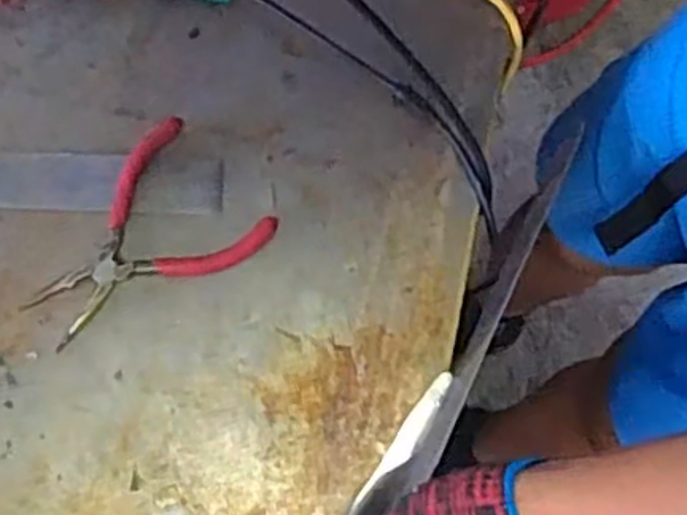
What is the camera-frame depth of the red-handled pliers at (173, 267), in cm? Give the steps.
Edge pixels: (29, 306), (278, 219)
True size across the view ≈ 16.0 cm
Size in pixels = √((278 − 29)² + (306 − 219)²) = 264 px
Focal length ≈ 910 px
Depth = focal length × true size ÷ size in pixels = 910 × 16.0 ÷ 264 = 55.2 cm
